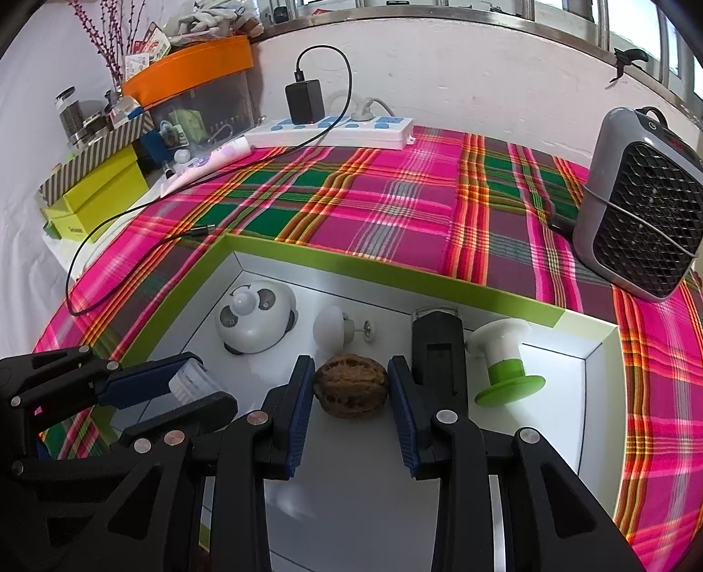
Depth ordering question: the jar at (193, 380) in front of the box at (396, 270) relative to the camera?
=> Yes
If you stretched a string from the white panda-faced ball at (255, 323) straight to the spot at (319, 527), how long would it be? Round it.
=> 0.11 metres
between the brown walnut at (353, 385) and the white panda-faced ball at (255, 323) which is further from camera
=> The white panda-faced ball
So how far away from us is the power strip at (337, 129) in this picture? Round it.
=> 0.33 metres
